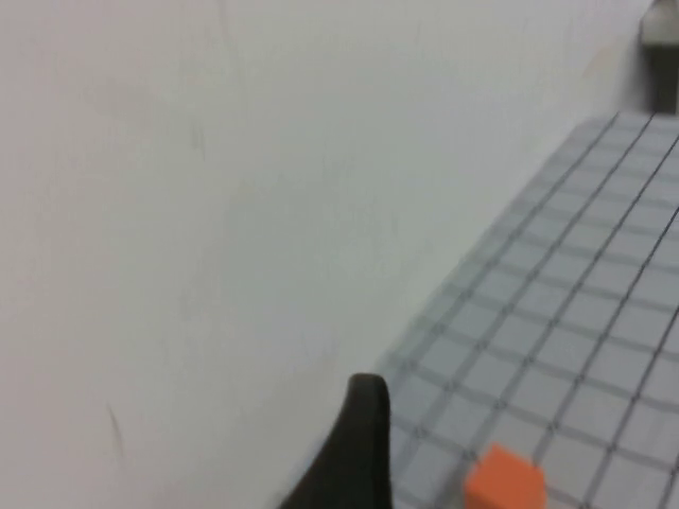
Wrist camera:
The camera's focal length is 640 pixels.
Operator: Is point [602, 366] nearer to the point the photo was taken from than point [546, 215]? (Y/N)
Robot: Y
Operator: the depth at point [143, 470]? Round it. Tell me briefly.
Robot: About 34 cm.
Operator: Please report the distance between the lens and point [9, 45]. Round it. Tell me briefly.
Robot: About 23 cm.
